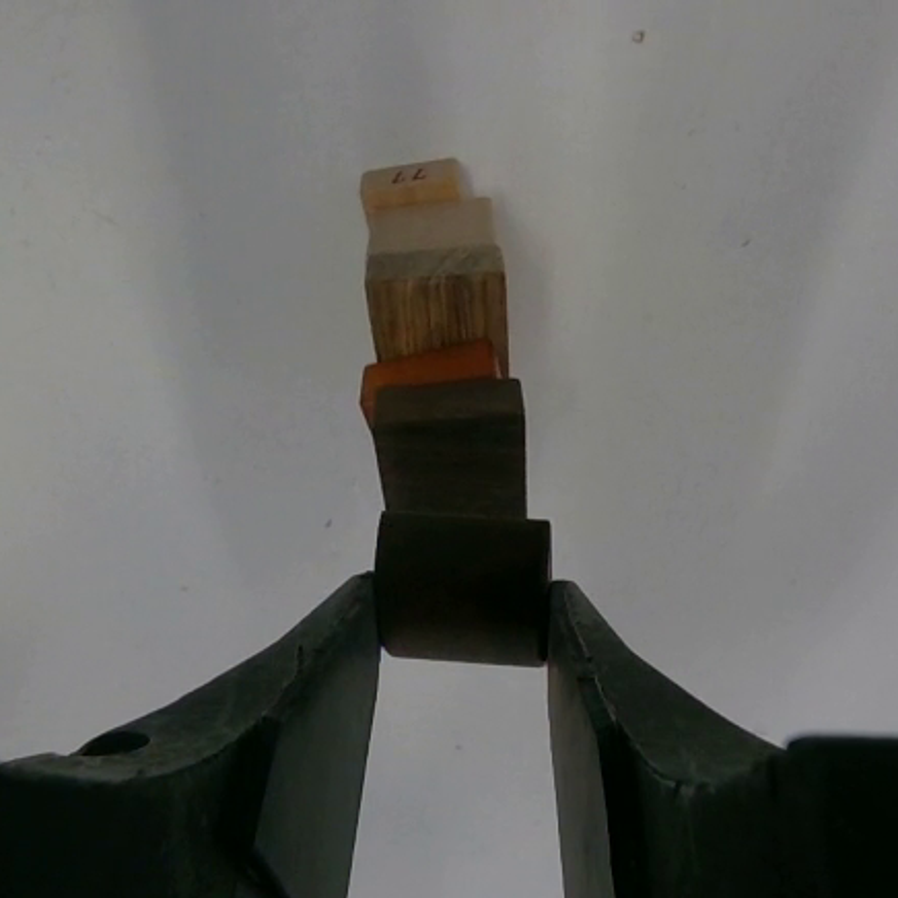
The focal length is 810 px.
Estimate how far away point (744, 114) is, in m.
0.205
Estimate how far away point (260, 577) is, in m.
0.313
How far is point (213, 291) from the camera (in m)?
0.230
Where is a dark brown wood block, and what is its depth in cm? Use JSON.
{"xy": [460, 581], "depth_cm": 14.0}
